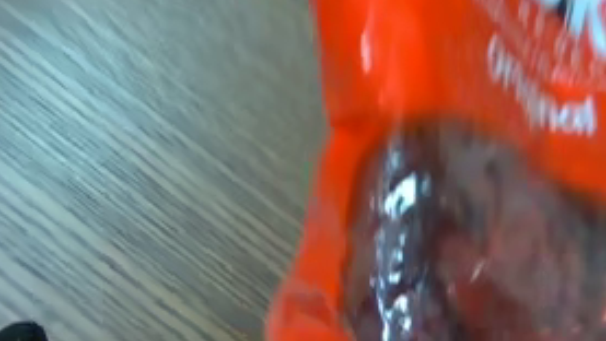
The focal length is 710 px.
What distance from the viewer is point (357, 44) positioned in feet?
0.358

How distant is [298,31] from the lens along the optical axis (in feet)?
0.534

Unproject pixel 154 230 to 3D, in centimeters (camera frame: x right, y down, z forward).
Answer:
(-3.0, 1.2, 15.1)

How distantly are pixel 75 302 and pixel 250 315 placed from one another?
0.111 ft

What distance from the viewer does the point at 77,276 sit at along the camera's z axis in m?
0.148

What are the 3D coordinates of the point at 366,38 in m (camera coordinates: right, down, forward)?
(0.010, -0.021, 0.108)

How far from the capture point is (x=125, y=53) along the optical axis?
0.522 feet

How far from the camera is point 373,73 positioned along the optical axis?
0.107m

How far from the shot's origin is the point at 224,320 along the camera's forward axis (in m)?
0.147

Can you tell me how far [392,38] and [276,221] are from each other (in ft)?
0.189

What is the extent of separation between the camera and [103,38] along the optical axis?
0.523ft

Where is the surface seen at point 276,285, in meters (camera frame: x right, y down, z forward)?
(-0.005, 0.023, 0.149)

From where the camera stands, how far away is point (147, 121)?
156mm

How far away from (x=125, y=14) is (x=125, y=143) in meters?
0.030

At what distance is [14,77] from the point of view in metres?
0.156
